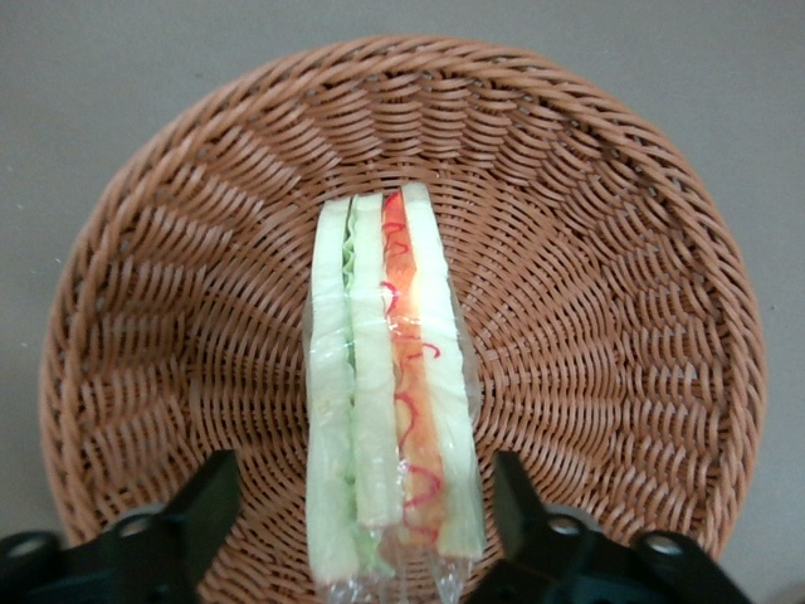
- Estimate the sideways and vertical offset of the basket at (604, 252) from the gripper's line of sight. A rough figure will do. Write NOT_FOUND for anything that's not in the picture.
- 11 cm to the right, 7 cm up
